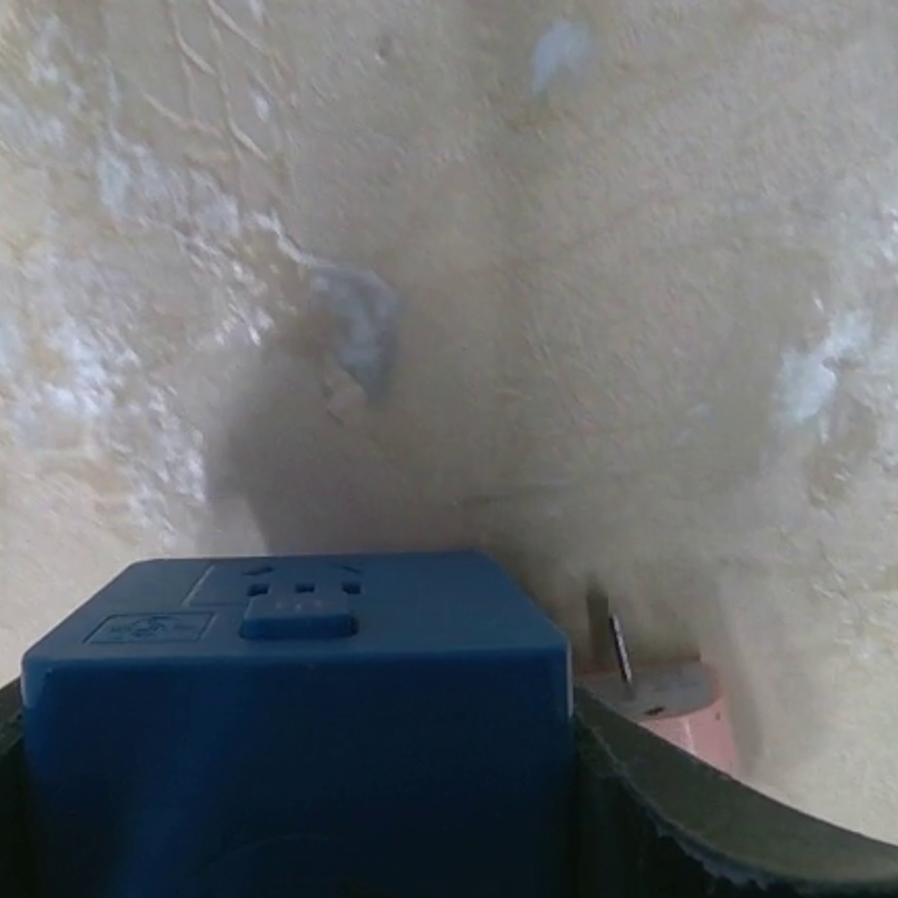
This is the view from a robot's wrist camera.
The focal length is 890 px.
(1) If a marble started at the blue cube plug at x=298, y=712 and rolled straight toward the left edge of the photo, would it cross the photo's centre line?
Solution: no
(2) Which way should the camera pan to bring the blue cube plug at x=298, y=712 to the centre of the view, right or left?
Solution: left
